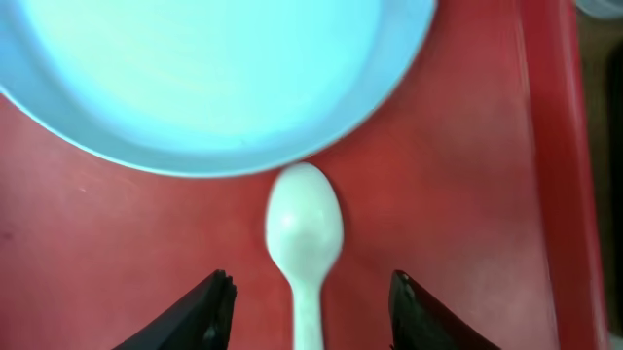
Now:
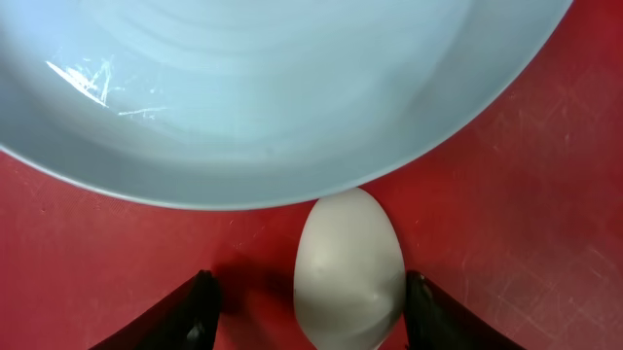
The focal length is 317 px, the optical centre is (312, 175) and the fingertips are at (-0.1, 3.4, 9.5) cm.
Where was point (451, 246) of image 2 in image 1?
[373, 198]
